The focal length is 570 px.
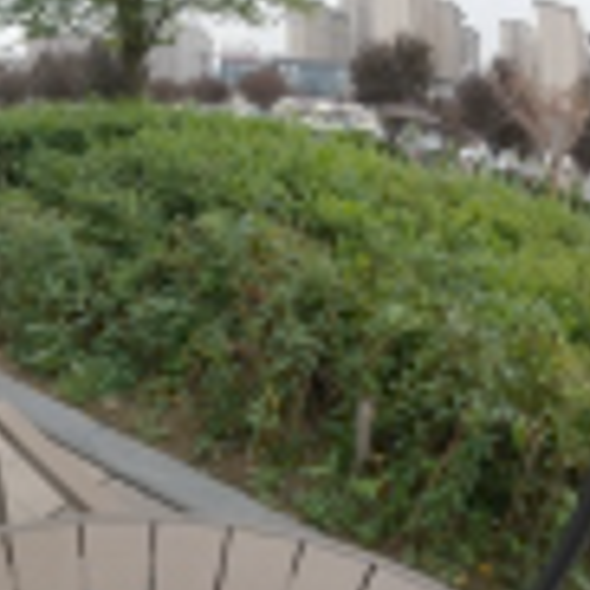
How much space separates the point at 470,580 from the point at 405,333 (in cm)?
72.8

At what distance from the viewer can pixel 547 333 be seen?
1442mm

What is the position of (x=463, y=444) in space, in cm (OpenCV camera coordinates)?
(46.7, 36.4, 145.2)

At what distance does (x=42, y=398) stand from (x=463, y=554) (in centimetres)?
162.0

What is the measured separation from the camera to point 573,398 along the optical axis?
1.33 m

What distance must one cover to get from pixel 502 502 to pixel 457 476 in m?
0.19

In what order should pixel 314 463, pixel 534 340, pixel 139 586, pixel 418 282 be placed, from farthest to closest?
pixel 418 282 > pixel 314 463 > pixel 534 340 > pixel 139 586

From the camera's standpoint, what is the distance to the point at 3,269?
227.6 centimetres

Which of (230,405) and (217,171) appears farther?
(217,171)

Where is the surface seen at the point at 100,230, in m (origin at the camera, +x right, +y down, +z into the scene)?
(-0.837, -0.315, 2.429)

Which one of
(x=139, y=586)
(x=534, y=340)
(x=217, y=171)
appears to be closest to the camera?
(x=139, y=586)

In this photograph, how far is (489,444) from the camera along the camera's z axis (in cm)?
144.5

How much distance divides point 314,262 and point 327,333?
23.8cm

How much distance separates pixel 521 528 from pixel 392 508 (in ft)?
1.31

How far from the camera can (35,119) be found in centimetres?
335.8

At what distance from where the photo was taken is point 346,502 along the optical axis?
1608 mm

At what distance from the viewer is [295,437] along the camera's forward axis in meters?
1.76

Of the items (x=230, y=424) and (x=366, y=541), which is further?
(x=230, y=424)

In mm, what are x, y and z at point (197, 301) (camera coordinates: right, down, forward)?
(-349, 20, 2052)

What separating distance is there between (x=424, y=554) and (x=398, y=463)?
27.6cm

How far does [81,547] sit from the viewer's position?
1.451 feet

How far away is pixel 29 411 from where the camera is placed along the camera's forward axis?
188.0 centimetres
